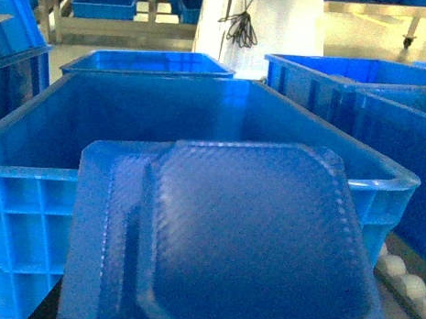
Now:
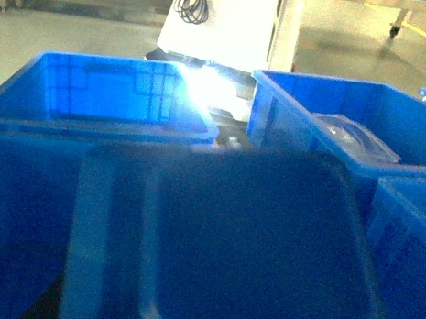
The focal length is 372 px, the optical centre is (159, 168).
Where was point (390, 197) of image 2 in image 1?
[365, 94]
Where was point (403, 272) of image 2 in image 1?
[378, 142]
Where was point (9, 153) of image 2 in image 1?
[91, 87]
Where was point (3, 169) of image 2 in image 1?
[86, 99]
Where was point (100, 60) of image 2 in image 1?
[141, 52]
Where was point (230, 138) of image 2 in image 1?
hidden
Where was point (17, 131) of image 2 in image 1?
[96, 73]
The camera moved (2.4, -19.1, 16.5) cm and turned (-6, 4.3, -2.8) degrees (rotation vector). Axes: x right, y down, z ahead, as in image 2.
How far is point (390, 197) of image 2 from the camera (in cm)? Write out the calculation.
Match in image 1: (365, 94)
Lens distortion: small
With the camera's turn undone = (365, 94) rotated by (6, -4.3, 2.8) degrees = (339, 66)
Parallax in y = 66 − 197 = -131 px
Pixels from centre = 66 − 168 = -102 px
Depth = (focal length × move down − pixels from centre × move ahead) ÷ parallax = (372 × (-19.1) − (-102) × 16.5) ÷ (-131) = (-7105.2 − (-1683)) ÷ (-131) = -5422.2 ÷ (-131) = 41.4 cm
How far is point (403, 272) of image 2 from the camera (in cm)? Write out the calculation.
Match in image 1: (378, 142)
Lens distortion: small
With the camera's turn undone = (378, 142) rotated by (6, -4.3, 2.8) degrees = (346, 114)
Parallax in y = 114 − 272 = -158 px
Pixels from centre = 114 − 168 = -54 px
Depth = (focal length × move down − pixels from centre × move ahead) ÷ parallax = (372 × (-19.1) − (-54) × 16.5) ÷ (-158) = (-7105.2 − (-891)) ÷ (-158) = -6214.2 ÷ (-158) = 39.3 cm
